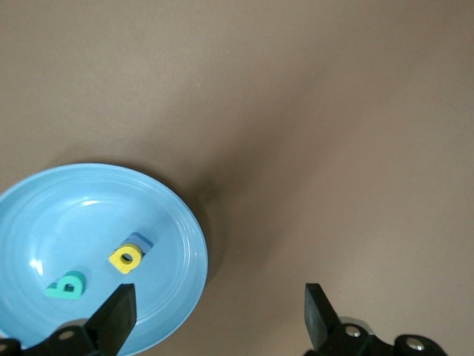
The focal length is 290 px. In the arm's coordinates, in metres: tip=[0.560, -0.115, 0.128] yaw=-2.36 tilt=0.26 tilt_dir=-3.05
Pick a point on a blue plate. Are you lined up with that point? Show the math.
Blue plate: at (67, 216)
Spot straight below the gripper: (201, 210)
Gap right in the image ≈ -0.124 m
Gap up in the image ≈ 0.007 m (measured parallel to the ground, though from here the point appears below the landing spot)
Image right, in the arm's axes = (cos(yaw), sin(yaw)) = (cos(-2.36), sin(-2.36)) = (-0.710, -0.704)
Image up, in the arm's axes = (-sin(yaw), cos(yaw)) = (0.704, -0.710)
Move = gap right * image right + gap up * image up = -0.124 * (-0.710, -0.704) + 0.007 * (0.704, -0.710) = (0.093, 0.082) m
New position = tip + move = (0.560, -0.115) + (0.093, 0.082) = (0.653, -0.033) m
Length of the move = sqrt(0.093^2 + 0.082^2) = 0.124 m
Lined up (within 0.02 m)? 0.124 >= 0.02, so no
